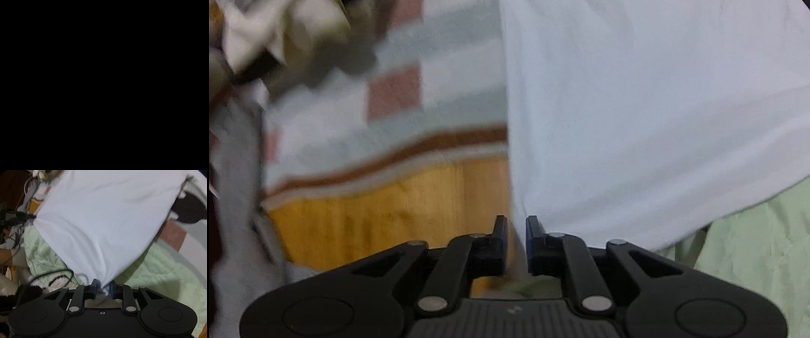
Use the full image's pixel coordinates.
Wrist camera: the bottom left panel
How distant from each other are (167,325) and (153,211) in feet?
0.479

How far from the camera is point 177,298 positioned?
12.4 cm

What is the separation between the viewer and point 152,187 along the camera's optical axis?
122 millimetres

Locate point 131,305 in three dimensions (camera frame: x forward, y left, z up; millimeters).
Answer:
(59, -21, -32)

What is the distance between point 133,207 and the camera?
13.4cm

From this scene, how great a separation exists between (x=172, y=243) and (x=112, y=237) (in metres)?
0.112

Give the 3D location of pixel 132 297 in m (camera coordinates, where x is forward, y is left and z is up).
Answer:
(0.070, -0.025, -0.031)

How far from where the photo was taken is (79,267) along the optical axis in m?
0.154

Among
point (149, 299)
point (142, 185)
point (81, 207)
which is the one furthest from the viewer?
point (81, 207)

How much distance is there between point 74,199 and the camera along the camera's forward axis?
0.197 m

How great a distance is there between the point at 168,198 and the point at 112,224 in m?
0.125

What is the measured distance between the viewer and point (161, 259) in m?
0.143

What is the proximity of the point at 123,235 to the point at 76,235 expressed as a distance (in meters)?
0.086

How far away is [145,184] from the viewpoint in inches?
4.95

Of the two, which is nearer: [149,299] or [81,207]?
[149,299]

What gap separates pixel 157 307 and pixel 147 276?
0.110 meters

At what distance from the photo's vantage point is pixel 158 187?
0.121 meters

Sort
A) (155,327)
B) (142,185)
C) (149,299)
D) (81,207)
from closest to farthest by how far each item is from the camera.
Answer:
1. (155,327)
2. (149,299)
3. (142,185)
4. (81,207)

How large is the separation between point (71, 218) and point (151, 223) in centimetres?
15.8

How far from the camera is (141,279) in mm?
156

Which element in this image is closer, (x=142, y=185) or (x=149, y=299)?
(x=149, y=299)

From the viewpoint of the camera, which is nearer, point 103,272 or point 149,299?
point 149,299

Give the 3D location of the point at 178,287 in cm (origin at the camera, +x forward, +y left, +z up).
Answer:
(12.6, -13.5, -5.0)
